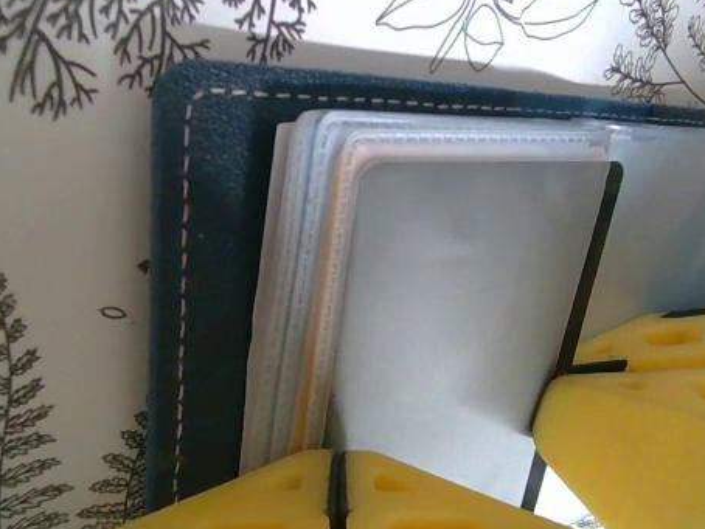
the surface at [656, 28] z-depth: 5 inches.
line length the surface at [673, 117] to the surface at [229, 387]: 5 inches.
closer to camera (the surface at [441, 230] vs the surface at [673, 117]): The surface at [441, 230].
